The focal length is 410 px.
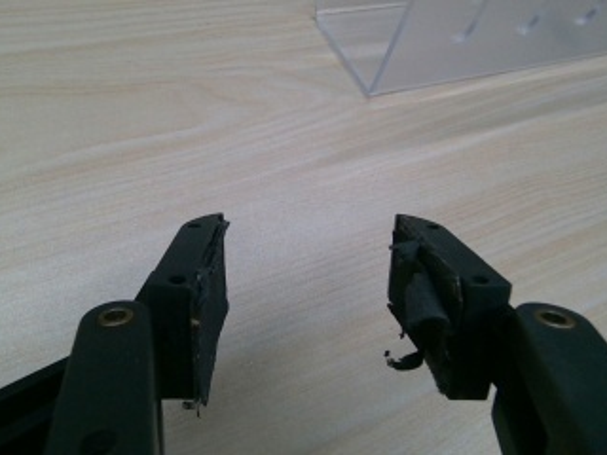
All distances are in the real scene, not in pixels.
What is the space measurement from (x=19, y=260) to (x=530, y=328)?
0.139 metres

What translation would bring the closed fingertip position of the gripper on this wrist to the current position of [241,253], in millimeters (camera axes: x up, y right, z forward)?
(-1, -23, 29)

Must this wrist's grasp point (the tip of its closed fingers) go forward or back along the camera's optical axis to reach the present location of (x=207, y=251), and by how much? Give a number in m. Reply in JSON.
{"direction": "back", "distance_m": 0.027}

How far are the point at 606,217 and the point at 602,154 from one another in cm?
4.0

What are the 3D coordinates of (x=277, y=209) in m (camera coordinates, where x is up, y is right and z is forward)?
(0.007, -0.010, 0.155)

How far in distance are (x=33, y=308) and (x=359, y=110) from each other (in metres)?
0.152

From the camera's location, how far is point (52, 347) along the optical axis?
4.53 inches

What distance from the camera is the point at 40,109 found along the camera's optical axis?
6.15 inches

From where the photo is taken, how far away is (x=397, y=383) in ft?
0.431

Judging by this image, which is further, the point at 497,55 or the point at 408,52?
the point at 497,55

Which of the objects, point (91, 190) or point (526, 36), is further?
point (526, 36)

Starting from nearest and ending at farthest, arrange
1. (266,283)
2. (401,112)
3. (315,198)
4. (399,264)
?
1. (399,264)
2. (266,283)
3. (315,198)
4. (401,112)

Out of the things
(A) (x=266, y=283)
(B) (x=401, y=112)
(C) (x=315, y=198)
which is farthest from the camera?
(B) (x=401, y=112)

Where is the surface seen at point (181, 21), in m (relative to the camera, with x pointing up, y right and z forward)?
(0.102, -0.061, 0.199)

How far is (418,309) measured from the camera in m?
0.082

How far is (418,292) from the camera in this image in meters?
0.086

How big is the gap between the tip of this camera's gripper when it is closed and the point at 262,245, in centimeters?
3.6

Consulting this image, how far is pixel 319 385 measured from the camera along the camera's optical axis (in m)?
0.126

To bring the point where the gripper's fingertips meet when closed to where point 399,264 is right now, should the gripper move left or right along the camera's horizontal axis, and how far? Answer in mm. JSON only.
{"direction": "right", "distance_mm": 20}

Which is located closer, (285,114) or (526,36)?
(285,114)

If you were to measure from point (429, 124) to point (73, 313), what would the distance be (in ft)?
0.550

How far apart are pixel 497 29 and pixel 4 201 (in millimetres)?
214

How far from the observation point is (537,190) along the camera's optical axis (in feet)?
0.620

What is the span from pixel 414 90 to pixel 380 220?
82mm

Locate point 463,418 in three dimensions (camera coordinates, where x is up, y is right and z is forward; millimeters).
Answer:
(-59, 49, 131)

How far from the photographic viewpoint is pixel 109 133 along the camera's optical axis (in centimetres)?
15.7

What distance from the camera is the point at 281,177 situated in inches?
6.44
